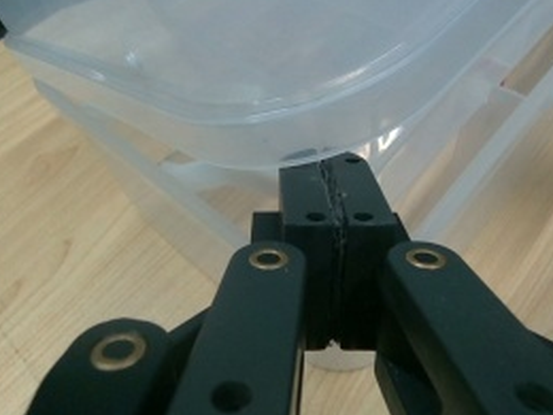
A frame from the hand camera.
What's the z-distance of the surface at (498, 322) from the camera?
I'd say 6.2 cm.
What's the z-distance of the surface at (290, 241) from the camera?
I'd say 8.9 cm.
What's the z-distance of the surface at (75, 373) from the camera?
I'd say 5.7 cm.
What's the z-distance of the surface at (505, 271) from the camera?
I'd say 22.1 cm.
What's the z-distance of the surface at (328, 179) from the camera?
I'd say 11.5 cm.
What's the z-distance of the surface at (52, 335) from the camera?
I'd say 23.6 cm.
